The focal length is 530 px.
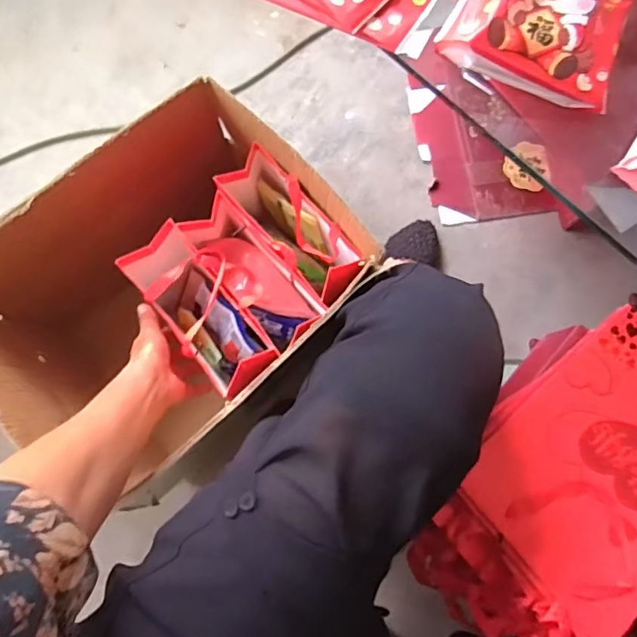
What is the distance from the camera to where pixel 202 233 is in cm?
63.4

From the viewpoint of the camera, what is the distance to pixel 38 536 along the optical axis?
0.335m

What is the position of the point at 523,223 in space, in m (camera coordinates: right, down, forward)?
(0.334, -0.157, 0.831)

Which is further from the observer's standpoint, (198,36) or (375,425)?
(198,36)

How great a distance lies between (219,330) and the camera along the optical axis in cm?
70.3

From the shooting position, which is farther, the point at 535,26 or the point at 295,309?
the point at 295,309

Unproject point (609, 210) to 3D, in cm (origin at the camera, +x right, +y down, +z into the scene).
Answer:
(36.7, -13.7, 63.7)

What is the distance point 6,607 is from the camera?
27.3 cm

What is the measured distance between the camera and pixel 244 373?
565 millimetres

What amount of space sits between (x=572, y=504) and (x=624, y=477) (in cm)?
5.8

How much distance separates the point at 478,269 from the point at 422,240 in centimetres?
11.9

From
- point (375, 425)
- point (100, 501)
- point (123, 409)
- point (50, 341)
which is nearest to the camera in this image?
point (375, 425)

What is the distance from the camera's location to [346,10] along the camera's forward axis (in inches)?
14.72

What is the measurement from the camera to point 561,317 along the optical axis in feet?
2.780

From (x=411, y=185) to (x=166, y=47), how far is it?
50.3 centimetres

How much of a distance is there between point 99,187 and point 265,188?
0.639 feet

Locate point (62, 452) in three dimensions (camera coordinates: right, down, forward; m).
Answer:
(-0.184, 0.094, 0.402)

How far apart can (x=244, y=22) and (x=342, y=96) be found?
9.20 inches

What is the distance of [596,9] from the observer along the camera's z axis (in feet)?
1.133

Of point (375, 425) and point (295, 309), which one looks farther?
point (295, 309)

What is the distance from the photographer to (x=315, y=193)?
0.568m

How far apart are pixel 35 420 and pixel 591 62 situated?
58.5cm

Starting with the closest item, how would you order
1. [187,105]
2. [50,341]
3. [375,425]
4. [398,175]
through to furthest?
[375,425] < [187,105] < [50,341] < [398,175]
